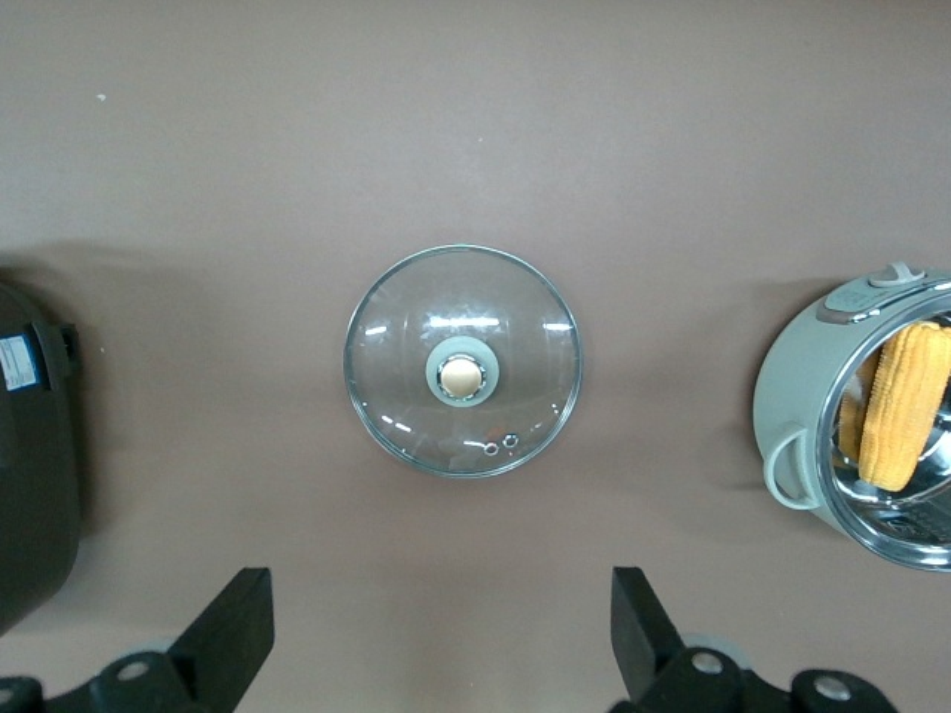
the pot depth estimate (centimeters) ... 53
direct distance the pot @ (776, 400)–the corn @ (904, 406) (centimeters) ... 10
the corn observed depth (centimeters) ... 50
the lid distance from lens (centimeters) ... 53
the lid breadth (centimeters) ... 24
